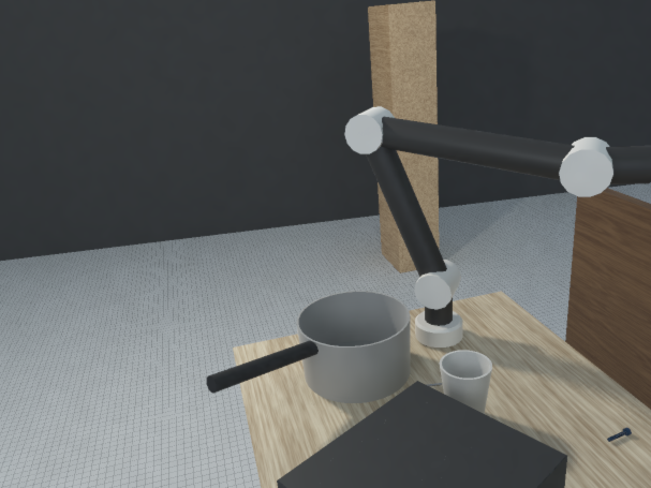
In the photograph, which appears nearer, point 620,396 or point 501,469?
point 501,469

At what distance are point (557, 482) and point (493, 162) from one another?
1.293ft

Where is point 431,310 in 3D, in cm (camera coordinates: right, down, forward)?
(17.1, 10.7, 92.7)

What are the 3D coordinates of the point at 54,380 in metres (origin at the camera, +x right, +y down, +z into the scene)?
(-1.145, 0.575, 2.432)

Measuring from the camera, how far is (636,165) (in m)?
0.683

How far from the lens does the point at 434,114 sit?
282.8cm

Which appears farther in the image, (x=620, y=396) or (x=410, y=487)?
(x=620, y=396)

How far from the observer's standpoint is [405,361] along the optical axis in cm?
84.5

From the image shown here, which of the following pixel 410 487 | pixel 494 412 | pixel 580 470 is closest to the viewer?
pixel 410 487

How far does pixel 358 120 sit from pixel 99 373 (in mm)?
2028

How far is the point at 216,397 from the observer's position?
2219 millimetres

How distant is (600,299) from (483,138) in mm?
487

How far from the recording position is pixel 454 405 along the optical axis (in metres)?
0.670

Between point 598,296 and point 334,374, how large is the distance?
0.564 meters

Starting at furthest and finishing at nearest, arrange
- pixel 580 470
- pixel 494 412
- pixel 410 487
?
1. pixel 494 412
2. pixel 580 470
3. pixel 410 487

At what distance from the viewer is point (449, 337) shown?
0.923 metres

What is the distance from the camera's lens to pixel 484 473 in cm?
57.1

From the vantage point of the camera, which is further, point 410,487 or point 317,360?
point 317,360

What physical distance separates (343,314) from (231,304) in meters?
2.060

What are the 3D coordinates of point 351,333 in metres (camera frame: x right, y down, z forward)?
(0.043, 0.149, 0.966)

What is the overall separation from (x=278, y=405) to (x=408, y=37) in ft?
7.314

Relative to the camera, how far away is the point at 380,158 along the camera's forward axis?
2.844ft

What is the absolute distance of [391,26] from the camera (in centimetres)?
263.0
